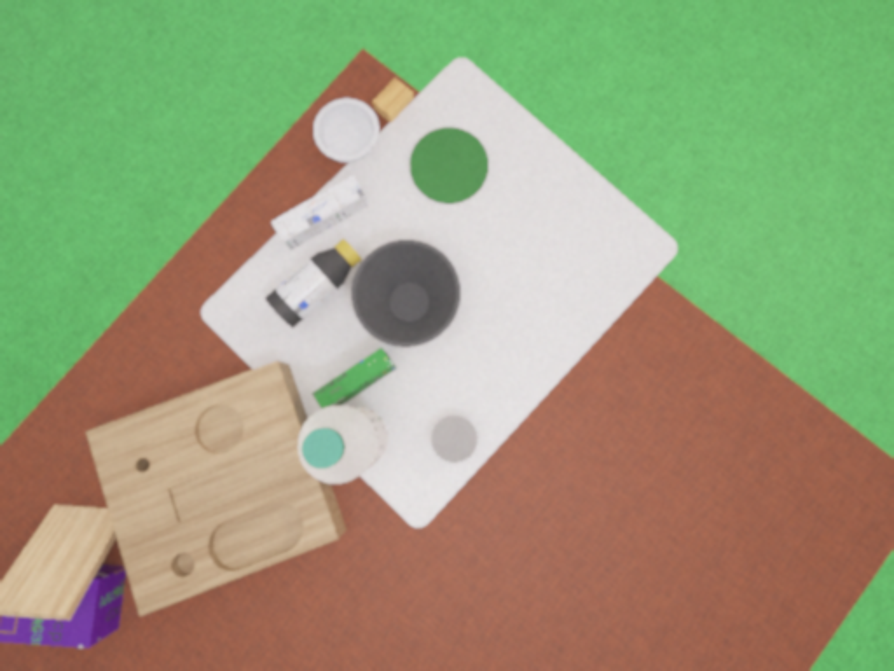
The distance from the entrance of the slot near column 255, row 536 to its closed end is 0.012 m.
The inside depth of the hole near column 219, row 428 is 0.009 m.
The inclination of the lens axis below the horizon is 82°.
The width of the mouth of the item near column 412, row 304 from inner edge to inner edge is 0.100 m.
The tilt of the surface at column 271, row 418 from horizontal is 0°.
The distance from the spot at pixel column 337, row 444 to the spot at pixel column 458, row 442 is 0.183 m.
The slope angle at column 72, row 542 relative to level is 44°.
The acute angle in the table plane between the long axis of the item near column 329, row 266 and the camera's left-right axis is 42°.
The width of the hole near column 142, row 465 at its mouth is 0.014 m.
